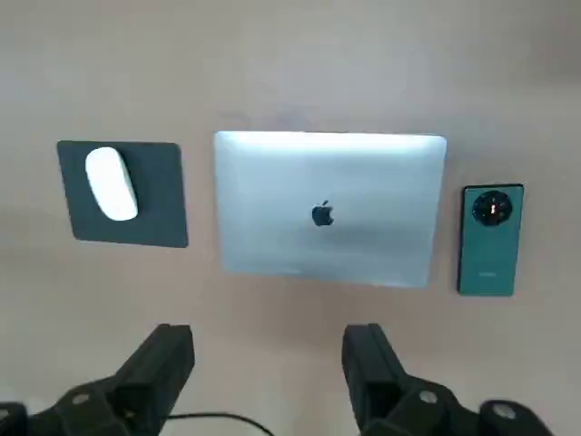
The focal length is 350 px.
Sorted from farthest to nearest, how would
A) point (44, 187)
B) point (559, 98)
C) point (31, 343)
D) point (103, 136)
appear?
point (31, 343) > point (44, 187) > point (103, 136) > point (559, 98)

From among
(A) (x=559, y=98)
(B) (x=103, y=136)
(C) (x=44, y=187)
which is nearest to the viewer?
(A) (x=559, y=98)

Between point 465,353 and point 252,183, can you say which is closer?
point 252,183

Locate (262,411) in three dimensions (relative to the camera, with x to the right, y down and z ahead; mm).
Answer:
(-56, 346, 635)

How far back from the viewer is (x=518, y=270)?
48.7cm

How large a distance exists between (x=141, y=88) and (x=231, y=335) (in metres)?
0.412

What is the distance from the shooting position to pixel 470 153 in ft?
1.486

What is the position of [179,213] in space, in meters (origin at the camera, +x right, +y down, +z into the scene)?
(-0.177, -0.012, 0.545)

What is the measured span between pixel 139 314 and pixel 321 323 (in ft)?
1.054

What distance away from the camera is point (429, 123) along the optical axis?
451mm

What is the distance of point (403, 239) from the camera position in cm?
49.1

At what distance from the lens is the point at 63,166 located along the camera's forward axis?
55.3 centimetres

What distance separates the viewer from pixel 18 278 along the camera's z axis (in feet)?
2.084

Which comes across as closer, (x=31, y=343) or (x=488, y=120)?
(x=488, y=120)

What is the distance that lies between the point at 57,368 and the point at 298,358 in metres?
0.487

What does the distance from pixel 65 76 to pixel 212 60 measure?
22.8 centimetres

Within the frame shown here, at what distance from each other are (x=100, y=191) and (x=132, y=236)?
87 millimetres

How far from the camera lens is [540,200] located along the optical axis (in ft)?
1.495

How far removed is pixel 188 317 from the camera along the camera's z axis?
600mm

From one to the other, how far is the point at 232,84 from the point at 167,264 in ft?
0.992

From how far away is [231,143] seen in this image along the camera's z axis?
1.616 ft

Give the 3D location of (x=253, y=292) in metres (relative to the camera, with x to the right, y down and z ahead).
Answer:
(-0.064, 0.113, 0.565)

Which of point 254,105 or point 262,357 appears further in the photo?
point 262,357
